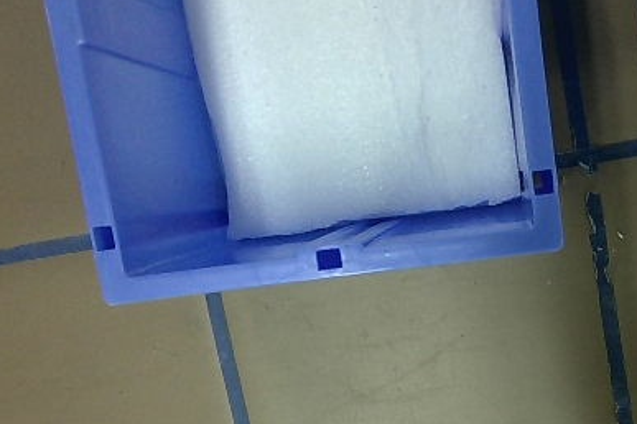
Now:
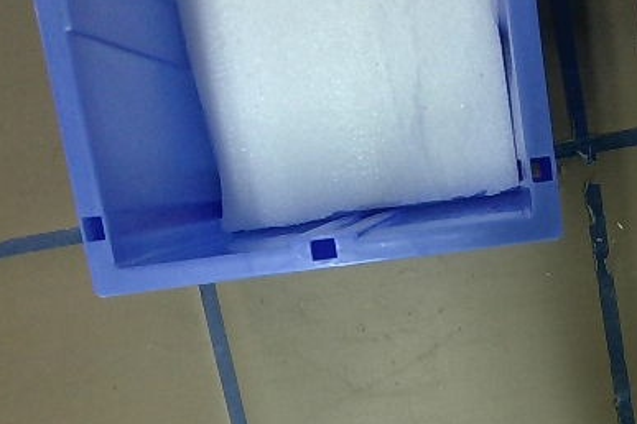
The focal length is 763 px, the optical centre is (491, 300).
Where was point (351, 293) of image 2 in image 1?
[354, 300]
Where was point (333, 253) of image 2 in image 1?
[338, 263]
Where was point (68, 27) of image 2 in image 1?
[80, 40]
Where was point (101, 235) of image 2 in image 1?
[111, 245]
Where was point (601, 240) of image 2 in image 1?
[601, 250]
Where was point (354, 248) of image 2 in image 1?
[359, 258]
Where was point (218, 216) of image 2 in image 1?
[224, 224]
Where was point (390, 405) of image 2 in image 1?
[393, 411]
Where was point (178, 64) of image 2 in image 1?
[186, 75]
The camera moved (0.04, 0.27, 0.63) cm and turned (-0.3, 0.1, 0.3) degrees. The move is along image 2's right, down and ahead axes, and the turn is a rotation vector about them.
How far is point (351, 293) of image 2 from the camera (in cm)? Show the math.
Same point in image 1: (354, 300)
Lens distortion: small
Without the rotation = (354, 300) rotated by (0.3, -0.1, -0.3) degrees = (353, 297)
Parallax in y = 297 - 293 = 4 px, too small to triangulate
Depth by eye: about 46.5 cm
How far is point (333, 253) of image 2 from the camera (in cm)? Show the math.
Same point in image 1: (338, 263)
Lens distortion: small
Without the rotation = (338, 263) rotated by (0.3, -0.1, -0.3) degrees = (336, 260)
Parallax in y = 260 - 253 = 7 px, too small to triangulate
Depth by eye: about 31.9 cm
